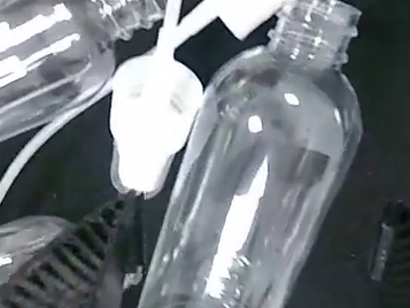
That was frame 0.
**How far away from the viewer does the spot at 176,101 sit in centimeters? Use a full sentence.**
Measured from the camera, the spot at 176,101 is 14 centimetres away.

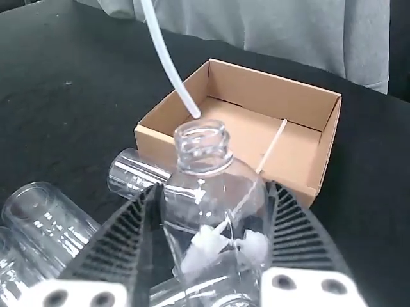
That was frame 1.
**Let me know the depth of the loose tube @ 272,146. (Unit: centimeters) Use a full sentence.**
In this image, the depth of the loose tube @ 272,146 is roughly 32 centimetres.

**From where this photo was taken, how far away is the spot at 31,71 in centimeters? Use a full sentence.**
The camera is separated from the spot at 31,71 by 42 centimetres.

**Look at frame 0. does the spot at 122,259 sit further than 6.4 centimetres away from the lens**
Yep

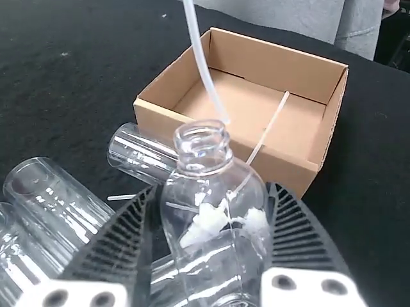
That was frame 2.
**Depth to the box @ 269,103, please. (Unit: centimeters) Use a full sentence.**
The distance between the lens and the box @ 269,103 is 33 centimetres.

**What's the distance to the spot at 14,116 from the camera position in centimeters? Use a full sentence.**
The spot at 14,116 appears at a camera distance of 30 centimetres.

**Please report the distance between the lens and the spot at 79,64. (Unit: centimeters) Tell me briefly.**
The spot at 79,64 is at a depth of 37 centimetres.

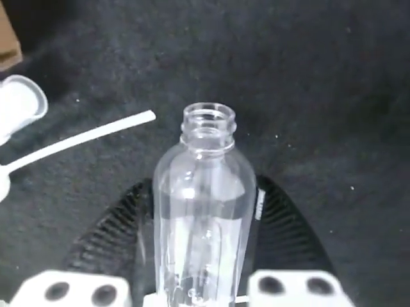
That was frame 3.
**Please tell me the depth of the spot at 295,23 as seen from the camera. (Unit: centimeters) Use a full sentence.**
From the viewpoint of this photo, the spot at 295,23 is 11 centimetres away.

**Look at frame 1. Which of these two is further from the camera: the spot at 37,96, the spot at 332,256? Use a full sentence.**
Of the spot at 37,96 and the spot at 332,256, the one with the larger depth is the spot at 37,96.

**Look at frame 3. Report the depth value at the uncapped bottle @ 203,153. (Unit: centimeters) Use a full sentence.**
From where the picture was taken, the uncapped bottle @ 203,153 is about 11 centimetres away.

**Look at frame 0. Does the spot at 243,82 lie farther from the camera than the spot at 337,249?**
Nope

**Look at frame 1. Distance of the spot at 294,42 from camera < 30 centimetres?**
Nope

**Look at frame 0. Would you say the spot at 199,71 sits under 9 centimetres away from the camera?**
Nope

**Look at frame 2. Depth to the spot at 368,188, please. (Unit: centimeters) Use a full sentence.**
The estimated depth of the spot at 368,188 from the camera is 26 centimetres.

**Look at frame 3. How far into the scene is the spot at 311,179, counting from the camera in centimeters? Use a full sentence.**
By my estimate, the spot at 311,179 is 14 centimetres from the camera.

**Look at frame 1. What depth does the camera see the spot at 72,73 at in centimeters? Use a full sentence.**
In camera coordinates, the spot at 72,73 has a depth of 42 centimetres.

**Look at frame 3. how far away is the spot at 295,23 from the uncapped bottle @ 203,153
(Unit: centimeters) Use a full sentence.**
The distance from the uncapped bottle @ 203,153 to the spot at 295,23 is 6 centimetres.

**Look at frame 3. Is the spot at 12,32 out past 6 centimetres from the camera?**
Yep

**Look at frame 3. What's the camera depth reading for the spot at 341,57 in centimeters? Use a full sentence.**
Seen from the camera, the spot at 341,57 lies at a depth of 11 centimetres.

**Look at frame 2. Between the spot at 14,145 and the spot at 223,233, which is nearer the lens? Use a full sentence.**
Of the spot at 14,145 and the spot at 223,233, the one nearer the lens is the spot at 223,233.

